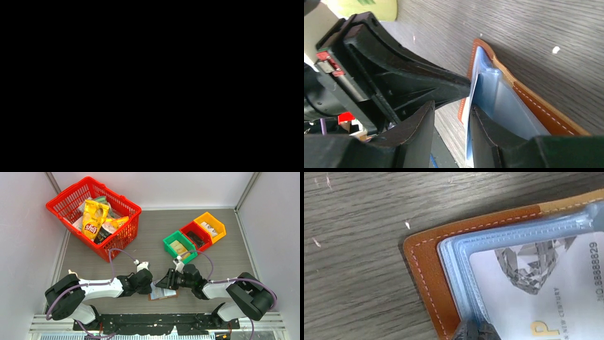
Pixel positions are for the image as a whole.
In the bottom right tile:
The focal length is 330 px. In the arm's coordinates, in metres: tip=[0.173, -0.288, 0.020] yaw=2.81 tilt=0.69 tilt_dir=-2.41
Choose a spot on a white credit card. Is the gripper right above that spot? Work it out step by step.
White credit card: pixel (550, 306)
Going straight down, the gripper lands at: (470, 323)
Gap right in the image ~ 0.025 m
Gap up in the image ~ 0.015 m
Image right, in the arm's axes = (cos(yaw), sin(yaw)) = (cos(2.81), sin(2.81)) = (-0.946, 0.326)
Image up, in the arm's axes = (-sin(yaw), cos(yaw)) = (-0.326, -0.946)
Move = gap right * image right + gap up * image up = 0.025 * (-0.946, 0.326) + 0.015 * (-0.326, -0.946) = (-0.029, -0.006) m
New position = tip + move = (0.173, -0.288) + (-0.029, -0.006) = (0.144, -0.294) m
Distance to move = sqrt((-0.029)**2 + (-0.006)**2) = 0.030 m
Lined up (within 0.02 m)? 0.030 >= 0.02, so no
